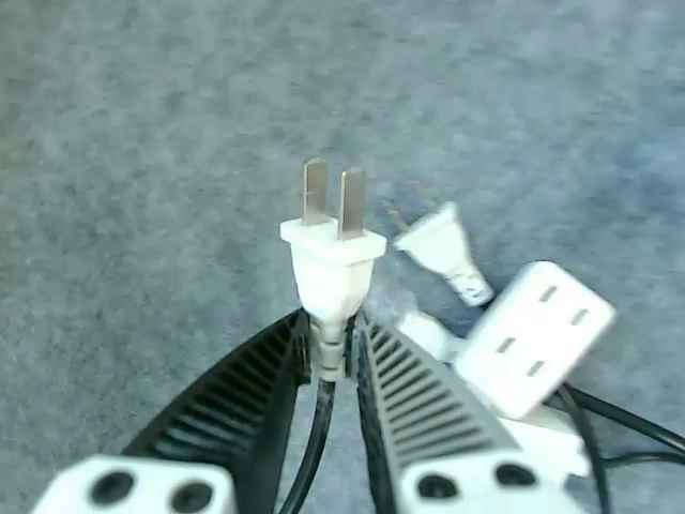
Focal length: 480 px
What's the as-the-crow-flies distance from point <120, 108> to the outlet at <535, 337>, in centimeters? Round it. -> 18 cm
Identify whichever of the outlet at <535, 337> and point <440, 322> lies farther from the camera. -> point <440, 322>
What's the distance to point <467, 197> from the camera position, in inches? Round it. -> 7 in
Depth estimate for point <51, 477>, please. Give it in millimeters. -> 268 mm
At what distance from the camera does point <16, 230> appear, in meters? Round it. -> 0.23 m
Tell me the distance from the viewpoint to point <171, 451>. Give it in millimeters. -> 83 mm
